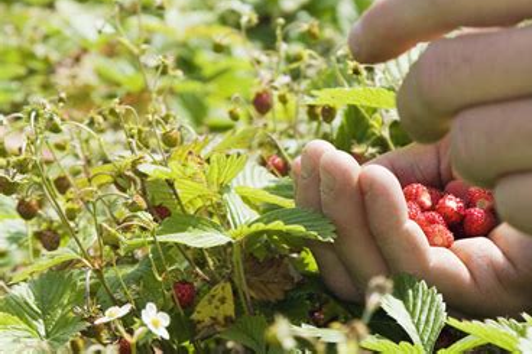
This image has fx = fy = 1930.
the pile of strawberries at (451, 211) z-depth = 96.2 centimetres
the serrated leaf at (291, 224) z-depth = 89.2 centimetres
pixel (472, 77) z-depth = 74.5 centimetres
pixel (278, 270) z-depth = 92.2 centimetres
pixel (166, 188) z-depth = 96.8 centimetres
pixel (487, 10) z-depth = 75.4 centimetres
